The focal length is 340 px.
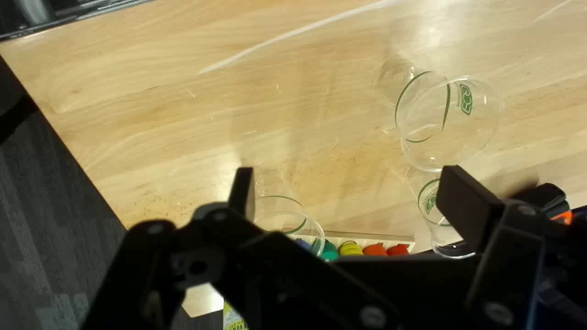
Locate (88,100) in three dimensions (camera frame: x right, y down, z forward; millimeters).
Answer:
(-222, -71, 363)

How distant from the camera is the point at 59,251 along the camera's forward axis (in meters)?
1.465

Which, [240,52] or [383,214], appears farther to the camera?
[383,214]

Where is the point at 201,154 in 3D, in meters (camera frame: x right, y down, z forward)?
(-0.113, -0.015, 0.406)

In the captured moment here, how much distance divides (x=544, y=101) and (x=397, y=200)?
0.229 meters

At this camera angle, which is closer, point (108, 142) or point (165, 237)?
point (165, 237)

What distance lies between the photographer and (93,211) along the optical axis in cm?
138.3

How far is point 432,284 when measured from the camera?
0.085 metres

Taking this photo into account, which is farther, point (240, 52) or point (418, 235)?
point (418, 235)

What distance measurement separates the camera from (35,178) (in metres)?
1.285

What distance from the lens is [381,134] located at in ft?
1.404

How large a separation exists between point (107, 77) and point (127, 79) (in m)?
0.020

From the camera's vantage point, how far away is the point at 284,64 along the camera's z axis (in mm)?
368

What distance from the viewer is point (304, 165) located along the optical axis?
431mm

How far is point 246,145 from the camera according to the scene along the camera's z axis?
407 millimetres

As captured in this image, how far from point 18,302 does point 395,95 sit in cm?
201.5

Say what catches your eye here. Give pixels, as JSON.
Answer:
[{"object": "toy", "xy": [351, 249]}]

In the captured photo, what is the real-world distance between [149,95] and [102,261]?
1.441 metres
